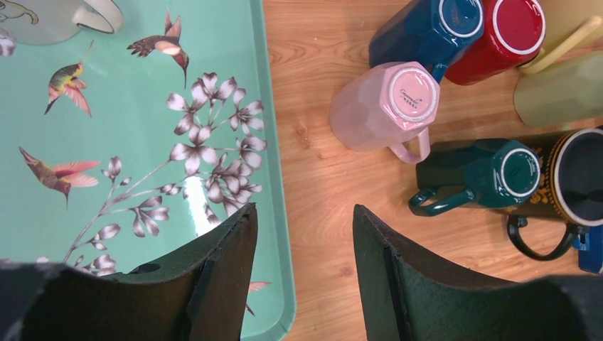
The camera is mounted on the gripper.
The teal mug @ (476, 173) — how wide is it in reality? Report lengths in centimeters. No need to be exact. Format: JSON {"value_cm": 7}
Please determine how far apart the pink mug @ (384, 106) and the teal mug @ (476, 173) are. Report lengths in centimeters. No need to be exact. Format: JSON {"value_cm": 12}
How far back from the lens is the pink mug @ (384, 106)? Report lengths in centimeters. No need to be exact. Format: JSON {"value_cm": 27}
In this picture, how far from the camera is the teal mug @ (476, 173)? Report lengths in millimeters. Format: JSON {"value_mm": 301}
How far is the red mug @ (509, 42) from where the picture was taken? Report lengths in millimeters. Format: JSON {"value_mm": 324}
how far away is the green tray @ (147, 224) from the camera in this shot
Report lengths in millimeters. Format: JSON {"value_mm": 313}
